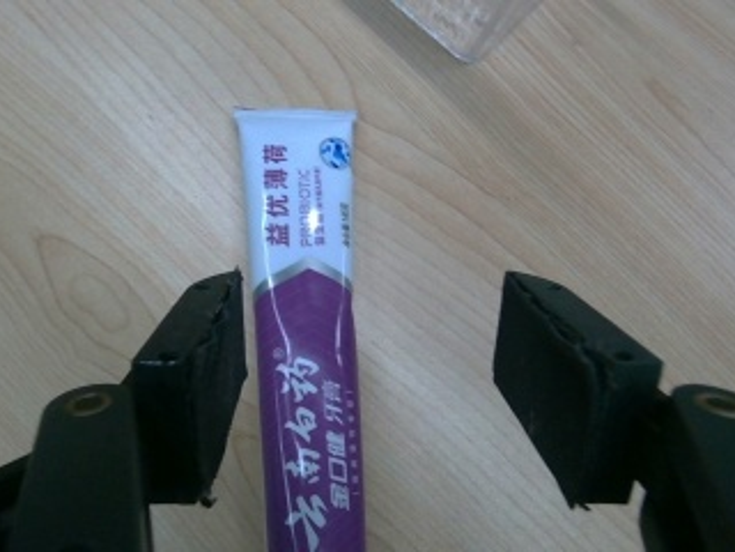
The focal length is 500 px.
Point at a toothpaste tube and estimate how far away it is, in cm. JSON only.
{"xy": [304, 346], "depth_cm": 15.6}
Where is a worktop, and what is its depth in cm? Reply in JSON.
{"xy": [17, 173], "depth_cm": 18.0}
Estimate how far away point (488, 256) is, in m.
0.191
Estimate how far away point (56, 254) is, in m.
0.175
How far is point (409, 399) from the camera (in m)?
0.177
